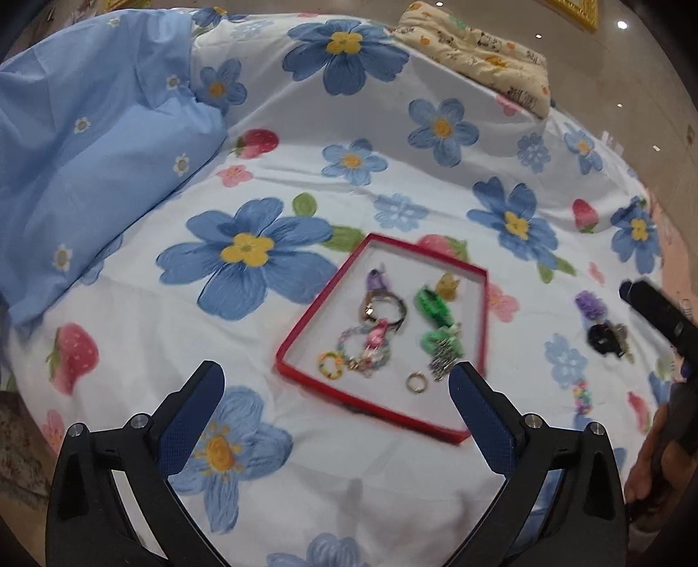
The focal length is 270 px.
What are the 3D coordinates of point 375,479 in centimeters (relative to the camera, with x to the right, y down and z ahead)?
(3.0, 14.8, 16.8)

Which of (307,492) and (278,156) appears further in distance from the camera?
(278,156)

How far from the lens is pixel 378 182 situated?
0.55 meters

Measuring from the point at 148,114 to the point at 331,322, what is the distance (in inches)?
25.29

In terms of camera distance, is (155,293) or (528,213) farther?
(528,213)

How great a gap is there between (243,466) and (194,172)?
601mm

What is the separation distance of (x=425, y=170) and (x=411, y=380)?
488 mm

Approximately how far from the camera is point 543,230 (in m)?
0.54

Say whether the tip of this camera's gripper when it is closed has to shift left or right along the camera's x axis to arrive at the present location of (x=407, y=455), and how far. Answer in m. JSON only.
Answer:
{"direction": "right", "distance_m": 0.059}

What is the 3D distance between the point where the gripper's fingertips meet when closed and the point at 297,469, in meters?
0.11

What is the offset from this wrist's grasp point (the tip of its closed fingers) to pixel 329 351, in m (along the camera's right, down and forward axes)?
(-0.008, 0.037, 0.166)

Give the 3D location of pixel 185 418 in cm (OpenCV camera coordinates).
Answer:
(-5.0, 4.3, 7.1)

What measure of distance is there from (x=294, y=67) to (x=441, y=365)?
0.65 meters

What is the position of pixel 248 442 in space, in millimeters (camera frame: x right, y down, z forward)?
(-68, 118, 174)

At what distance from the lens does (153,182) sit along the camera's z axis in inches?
16.16

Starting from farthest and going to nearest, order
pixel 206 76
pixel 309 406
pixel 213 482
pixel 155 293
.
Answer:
pixel 206 76, pixel 155 293, pixel 309 406, pixel 213 482

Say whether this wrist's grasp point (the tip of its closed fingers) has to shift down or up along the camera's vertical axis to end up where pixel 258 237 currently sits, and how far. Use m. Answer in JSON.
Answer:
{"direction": "up", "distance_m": 0.116}

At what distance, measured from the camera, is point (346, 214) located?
0.50 metres

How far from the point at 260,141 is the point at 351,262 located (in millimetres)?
422

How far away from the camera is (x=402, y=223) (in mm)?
512

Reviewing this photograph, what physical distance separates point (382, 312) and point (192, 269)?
0.915 feet

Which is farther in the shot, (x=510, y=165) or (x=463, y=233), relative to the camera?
(x=510, y=165)

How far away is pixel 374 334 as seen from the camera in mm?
302

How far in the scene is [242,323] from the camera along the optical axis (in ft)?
0.99

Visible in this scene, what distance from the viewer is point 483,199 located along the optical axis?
56.3cm

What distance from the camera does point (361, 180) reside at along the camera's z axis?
0.54 metres

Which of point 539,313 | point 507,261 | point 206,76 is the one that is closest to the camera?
point 539,313
